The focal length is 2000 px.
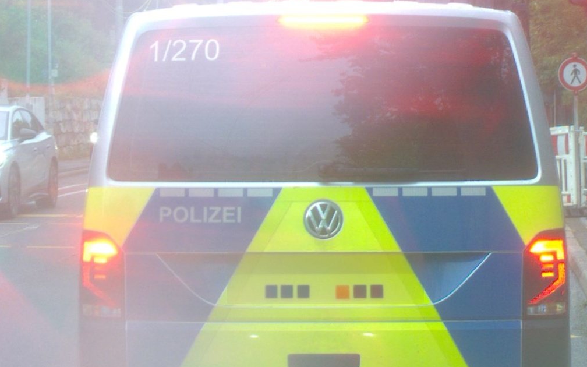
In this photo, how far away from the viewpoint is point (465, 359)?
700cm

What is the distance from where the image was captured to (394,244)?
6977mm

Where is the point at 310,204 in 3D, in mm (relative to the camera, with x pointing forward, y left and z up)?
(6978, -57, -73)

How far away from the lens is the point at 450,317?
7057mm

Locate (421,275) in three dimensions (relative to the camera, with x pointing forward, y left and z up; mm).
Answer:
(7038, -450, -323)

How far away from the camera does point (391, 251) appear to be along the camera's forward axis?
6.98m

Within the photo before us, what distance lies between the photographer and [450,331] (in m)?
6.99

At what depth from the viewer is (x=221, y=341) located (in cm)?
699

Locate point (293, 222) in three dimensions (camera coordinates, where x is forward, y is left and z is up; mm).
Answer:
(7005, 2, -137)

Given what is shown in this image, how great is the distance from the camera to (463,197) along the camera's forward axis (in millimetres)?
6988

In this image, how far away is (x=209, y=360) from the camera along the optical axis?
23.0 ft

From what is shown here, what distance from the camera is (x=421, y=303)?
23.0 feet
